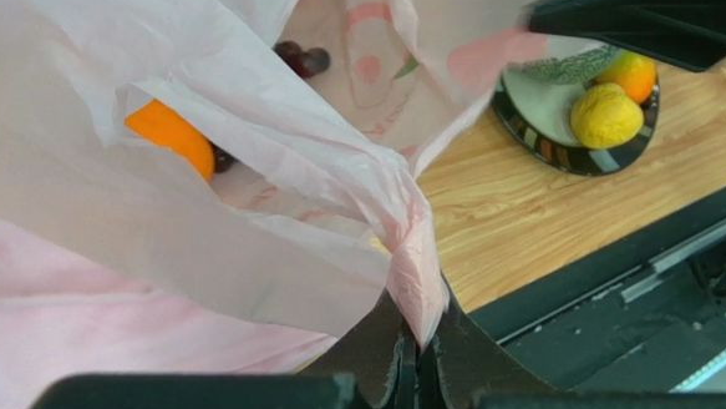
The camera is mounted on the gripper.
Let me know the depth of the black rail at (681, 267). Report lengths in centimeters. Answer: 53 centimetres
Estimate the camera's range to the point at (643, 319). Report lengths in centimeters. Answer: 50 centimetres
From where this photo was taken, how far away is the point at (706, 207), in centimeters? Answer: 57 centimetres
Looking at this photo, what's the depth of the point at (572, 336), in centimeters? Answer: 47 centimetres
